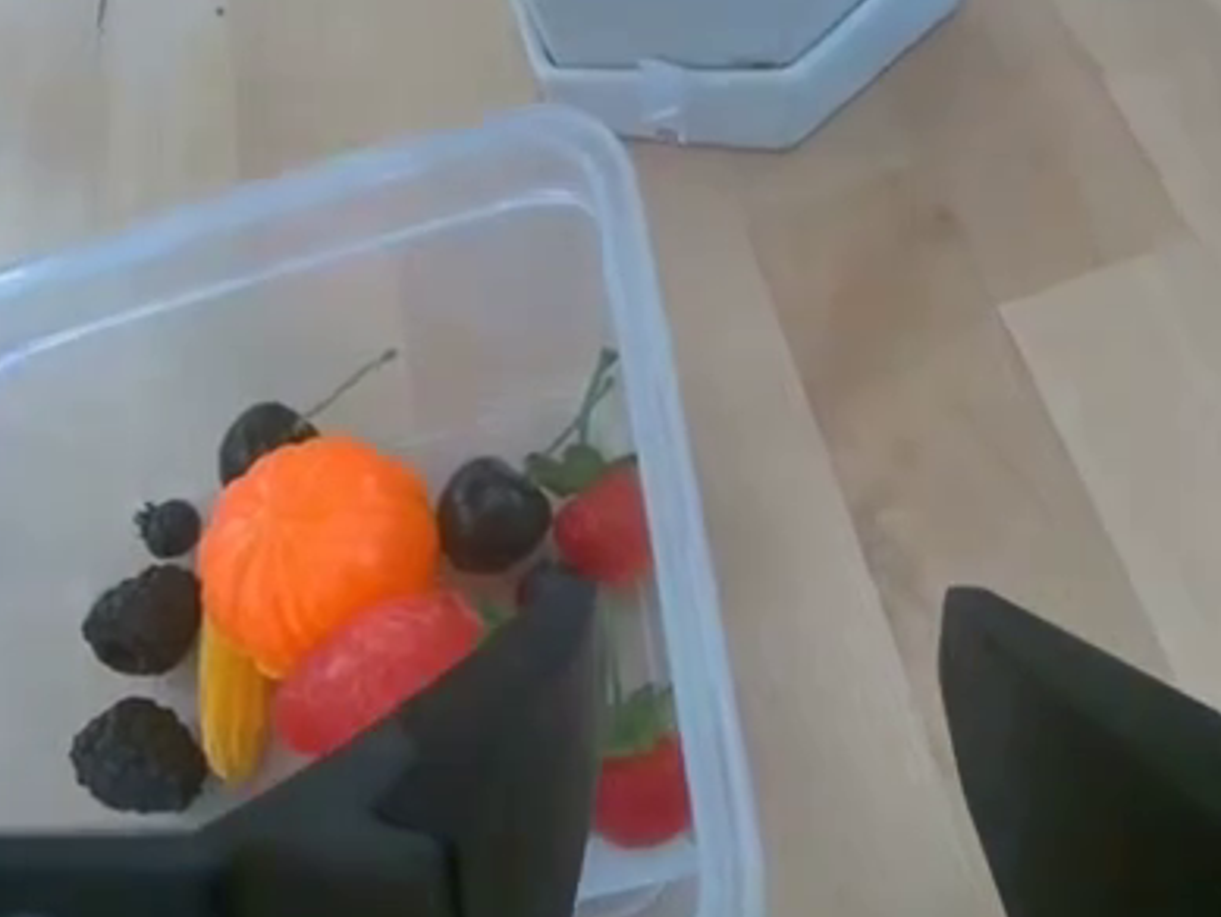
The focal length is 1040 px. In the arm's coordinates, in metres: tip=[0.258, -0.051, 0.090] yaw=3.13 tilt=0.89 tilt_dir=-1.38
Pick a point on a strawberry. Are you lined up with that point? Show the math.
Strawberry: at (409, 635)
Where the gripper would land if it went straight down: (855, 839)
Gap right in the image ~ -0.073 m
Gap up in the image ~ 0.030 m
Image right, in the arm's axes = (cos(yaw), sin(yaw)) = (cos(3.13), sin(3.13)) = (-1.000, 0.012)
Image up, in the arm's axes = (-sin(yaw), cos(yaw)) = (-0.012, -1.000)
Move = gap right * image right + gap up * image up = -0.073 * (-1.000, 0.012) + 0.030 * (-0.012, -1.000) = (0.073, -0.031) m
Goal = tip + move = (0.258, -0.051) + (0.073, -0.031) = (0.331, -0.082) m
Length of the move = sqrt(0.073**2 + (-0.031)**2) = 0.079 m
Lined up (within 0.02 m)? 0.079 >= 0.02, so no
